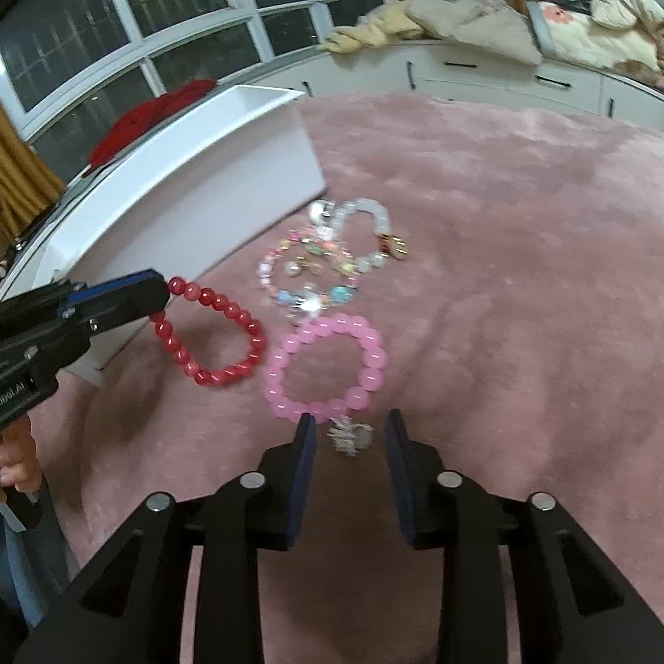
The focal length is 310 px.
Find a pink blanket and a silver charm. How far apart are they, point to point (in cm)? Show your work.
Pink blanket: pixel (554, 306), depth: about 13.7 cm
Silver charm: pixel (350, 436), depth: about 15.1 cm
Difference across the image: about 12.5 cm
Depth difference = 15.1 - 13.7 = 1.4 cm
Total distance = sqrt(difference across the image^2 + depth difference^2) = sqrt(12.5^2 + 1.4^2) = 12.6 cm
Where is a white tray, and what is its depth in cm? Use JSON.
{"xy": [187, 193], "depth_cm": 18.4}
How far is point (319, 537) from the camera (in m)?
0.13
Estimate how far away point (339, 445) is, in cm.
15.0
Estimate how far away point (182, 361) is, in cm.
15.2
